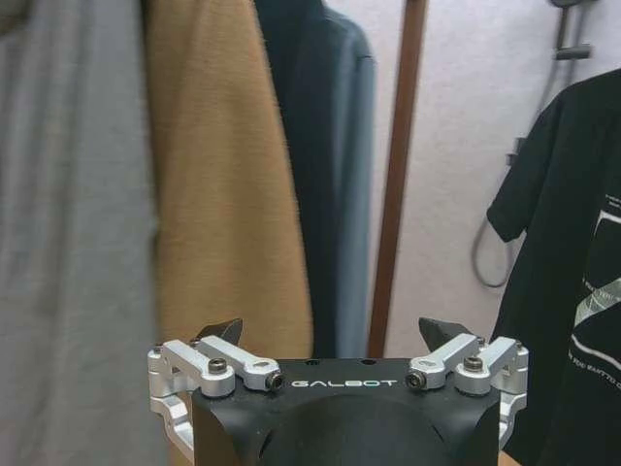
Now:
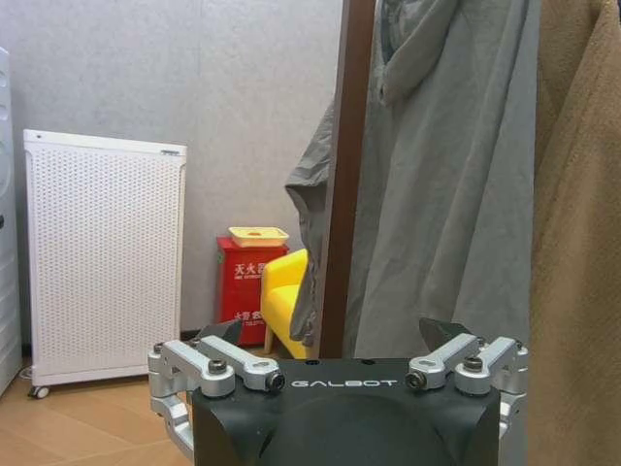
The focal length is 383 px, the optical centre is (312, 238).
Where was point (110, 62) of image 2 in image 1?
out of view
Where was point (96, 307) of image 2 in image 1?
out of view
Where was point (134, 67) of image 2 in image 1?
out of view
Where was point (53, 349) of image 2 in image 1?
out of view
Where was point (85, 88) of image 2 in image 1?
out of view
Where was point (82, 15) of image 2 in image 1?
out of view
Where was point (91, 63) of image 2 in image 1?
out of view
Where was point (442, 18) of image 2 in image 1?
out of view
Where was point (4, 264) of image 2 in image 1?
out of view
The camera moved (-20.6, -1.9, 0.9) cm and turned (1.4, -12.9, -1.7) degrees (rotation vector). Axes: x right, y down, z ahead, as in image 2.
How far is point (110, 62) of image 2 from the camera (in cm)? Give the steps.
Same point in image 1: out of view, so can't triangulate
Estimated depth ≈ 163.6 cm
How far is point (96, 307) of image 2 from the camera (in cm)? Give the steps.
Same point in image 1: out of view, so can't triangulate
Estimated depth ≈ 144.5 cm
